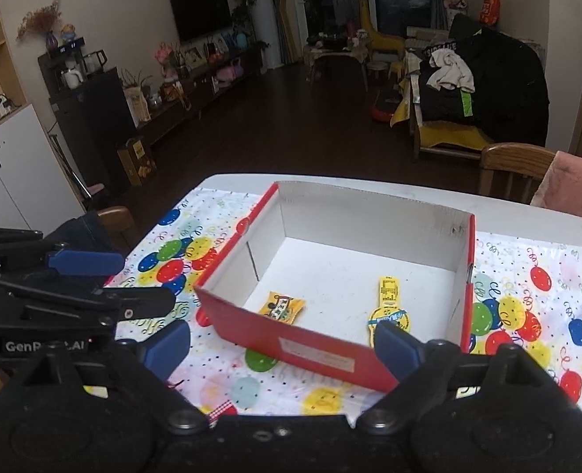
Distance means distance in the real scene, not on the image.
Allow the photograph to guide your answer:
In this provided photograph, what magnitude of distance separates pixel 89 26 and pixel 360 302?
9.370 feet

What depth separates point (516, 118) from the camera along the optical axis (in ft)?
4.755

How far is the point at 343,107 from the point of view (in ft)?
9.276

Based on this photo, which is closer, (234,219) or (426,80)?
(234,219)

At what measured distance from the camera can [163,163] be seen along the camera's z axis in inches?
96.97

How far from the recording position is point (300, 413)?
1.043ft

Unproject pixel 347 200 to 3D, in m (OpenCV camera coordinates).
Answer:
(0.077, -0.048, 0.441)

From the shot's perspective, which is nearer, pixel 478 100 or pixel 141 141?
pixel 478 100

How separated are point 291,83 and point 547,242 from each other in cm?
373.2

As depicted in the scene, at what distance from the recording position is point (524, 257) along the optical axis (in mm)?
427

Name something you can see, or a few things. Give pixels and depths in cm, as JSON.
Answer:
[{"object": "small yellow snack packet", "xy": [282, 307], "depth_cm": 40.5}, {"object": "red cardboard box", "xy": [313, 349], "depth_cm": 30.3}, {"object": "long yellow cartoon-figure snack", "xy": [390, 309], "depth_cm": 39.2}]

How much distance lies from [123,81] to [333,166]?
6.606 feet

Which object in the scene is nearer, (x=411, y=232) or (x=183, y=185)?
(x=411, y=232)

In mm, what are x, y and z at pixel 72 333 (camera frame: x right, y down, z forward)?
(-88, 39, 107)

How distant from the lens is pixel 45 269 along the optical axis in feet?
0.522

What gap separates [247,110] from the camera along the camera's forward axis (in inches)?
120.96

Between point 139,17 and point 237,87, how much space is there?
166.8cm

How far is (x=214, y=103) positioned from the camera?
3.432 meters
